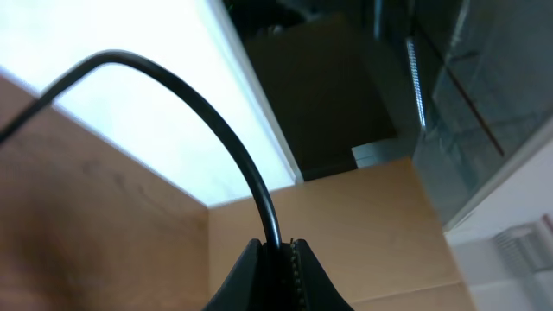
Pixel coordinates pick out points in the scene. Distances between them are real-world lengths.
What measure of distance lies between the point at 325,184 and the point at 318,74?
1.648 ft

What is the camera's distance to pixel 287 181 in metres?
1.01

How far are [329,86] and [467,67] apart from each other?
236.8cm

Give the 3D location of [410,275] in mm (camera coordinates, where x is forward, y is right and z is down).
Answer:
(807, 383, 346)

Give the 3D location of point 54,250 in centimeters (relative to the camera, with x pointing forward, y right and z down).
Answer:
(47.7, -38.4, 16.2)

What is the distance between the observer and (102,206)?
1.959 ft

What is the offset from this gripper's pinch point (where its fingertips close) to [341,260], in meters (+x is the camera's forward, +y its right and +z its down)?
(0.780, 0.199, 0.293)

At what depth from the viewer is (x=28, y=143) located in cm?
47.9

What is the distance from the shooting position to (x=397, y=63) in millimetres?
3592

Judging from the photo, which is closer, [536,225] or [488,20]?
[488,20]

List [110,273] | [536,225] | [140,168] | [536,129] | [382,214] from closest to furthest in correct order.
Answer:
[110,273] → [140,168] → [382,214] → [536,129] → [536,225]

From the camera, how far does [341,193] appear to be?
96.6 cm

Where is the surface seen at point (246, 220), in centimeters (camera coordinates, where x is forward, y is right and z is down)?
(103.4, -11.7, 23.9)

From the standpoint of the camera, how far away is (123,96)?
21.86 inches

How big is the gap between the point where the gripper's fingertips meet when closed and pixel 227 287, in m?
0.03

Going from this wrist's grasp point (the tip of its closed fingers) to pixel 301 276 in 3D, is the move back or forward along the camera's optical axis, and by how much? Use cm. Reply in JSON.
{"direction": "back", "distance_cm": 2.6}

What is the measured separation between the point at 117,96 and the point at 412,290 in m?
0.90

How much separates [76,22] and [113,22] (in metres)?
0.05

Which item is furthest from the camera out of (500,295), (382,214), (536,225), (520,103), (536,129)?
(500,295)

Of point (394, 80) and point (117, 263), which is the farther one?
point (394, 80)

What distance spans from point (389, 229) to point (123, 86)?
31.91 inches

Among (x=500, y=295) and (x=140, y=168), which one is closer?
(x=140, y=168)

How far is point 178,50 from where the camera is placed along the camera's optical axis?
0.49 m

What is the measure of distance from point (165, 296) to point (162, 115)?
0.47m

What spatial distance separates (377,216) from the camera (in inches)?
35.39

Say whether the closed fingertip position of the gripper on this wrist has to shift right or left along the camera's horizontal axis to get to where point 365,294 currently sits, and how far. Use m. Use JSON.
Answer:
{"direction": "right", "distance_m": 0.256}

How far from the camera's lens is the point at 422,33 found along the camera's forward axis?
10.362 feet
